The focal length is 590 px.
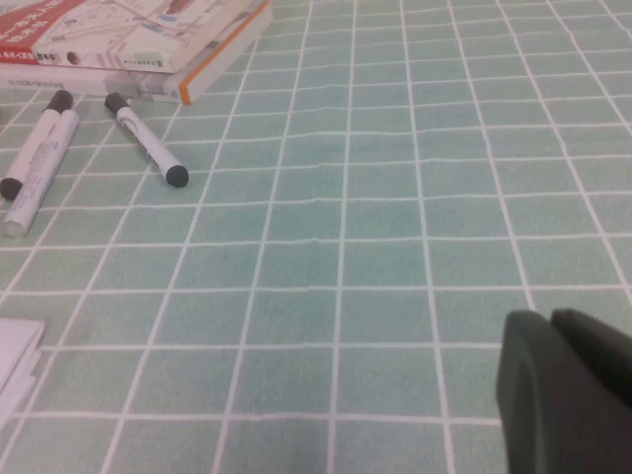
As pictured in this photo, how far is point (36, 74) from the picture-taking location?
564 mm

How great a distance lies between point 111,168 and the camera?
446 millimetres

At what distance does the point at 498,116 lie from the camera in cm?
44.6

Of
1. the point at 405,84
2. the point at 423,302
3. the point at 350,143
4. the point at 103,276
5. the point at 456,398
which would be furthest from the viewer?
the point at 405,84

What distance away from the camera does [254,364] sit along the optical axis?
11.45 inches

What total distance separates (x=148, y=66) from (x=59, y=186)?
0.148m

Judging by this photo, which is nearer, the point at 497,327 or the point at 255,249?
the point at 497,327

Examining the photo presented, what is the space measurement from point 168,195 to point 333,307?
0.529 feet

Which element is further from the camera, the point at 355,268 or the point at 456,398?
the point at 355,268

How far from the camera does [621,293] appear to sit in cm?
30.2

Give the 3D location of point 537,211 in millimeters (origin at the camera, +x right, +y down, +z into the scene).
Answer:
(136, -19, 357)

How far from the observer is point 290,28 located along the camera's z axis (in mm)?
623

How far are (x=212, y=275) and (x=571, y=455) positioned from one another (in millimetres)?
289

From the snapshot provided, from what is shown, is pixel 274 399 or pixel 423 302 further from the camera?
pixel 423 302

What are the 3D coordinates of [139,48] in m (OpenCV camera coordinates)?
(-0.148, -0.171, 0.527)

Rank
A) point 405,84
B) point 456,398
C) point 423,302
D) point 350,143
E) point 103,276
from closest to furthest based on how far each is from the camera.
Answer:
1. point 456,398
2. point 423,302
3. point 103,276
4. point 350,143
5. point 405,84

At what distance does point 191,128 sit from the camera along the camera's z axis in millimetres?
481

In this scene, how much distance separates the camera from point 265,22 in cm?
62.6

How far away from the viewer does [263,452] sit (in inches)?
10.01

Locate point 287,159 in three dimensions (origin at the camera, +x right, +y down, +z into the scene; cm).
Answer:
(-1.5, -6.1, 43.1)

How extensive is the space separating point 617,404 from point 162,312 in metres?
0.273

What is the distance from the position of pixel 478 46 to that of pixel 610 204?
0.243 metres

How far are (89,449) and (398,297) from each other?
6.47 inches
